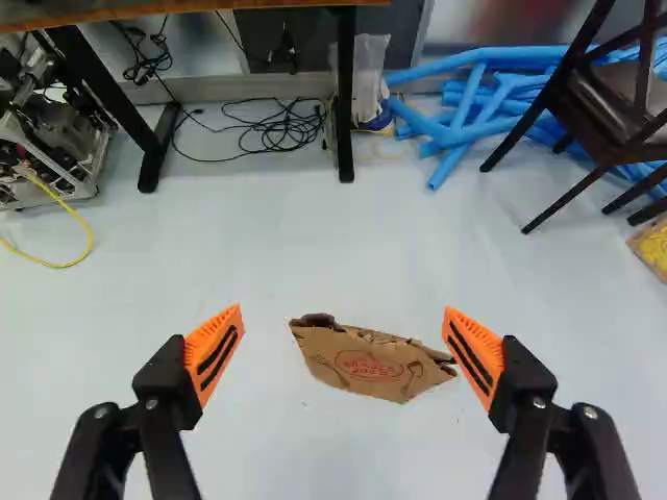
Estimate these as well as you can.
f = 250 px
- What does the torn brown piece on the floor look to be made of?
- Cardboard
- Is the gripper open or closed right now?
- The gripper is open.
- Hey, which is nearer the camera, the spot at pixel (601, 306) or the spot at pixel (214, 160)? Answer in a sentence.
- That's the spot at pixel (601, 306).
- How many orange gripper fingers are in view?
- There are two orange gripper fingers.
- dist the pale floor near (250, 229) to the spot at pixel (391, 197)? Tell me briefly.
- 61.0 centimeters
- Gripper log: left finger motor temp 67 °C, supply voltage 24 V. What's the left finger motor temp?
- The left finger motor temp is 67 °C.
